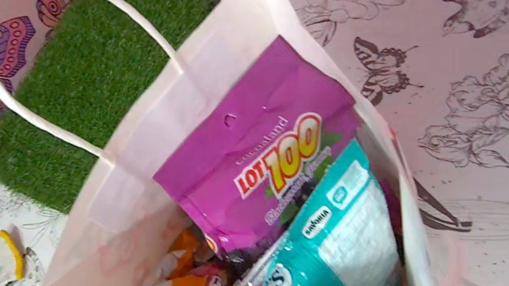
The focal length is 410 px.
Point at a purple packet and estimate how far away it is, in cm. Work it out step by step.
Position in the image: (245, 169)
Edges: (198, 226), (330, 77)
Apparent span = sqrt((330 - 198)**2 + (226 - 77)**2) = 199 px
Real span ~ 12.2 cm
Distance = focal length * real span / apparent span = 410 * 12.2 / 199 = 25.1 cm
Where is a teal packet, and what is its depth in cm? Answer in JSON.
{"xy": [334, 258], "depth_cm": 24.2}
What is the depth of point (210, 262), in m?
0.275
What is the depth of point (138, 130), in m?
0.241
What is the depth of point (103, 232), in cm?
24.5
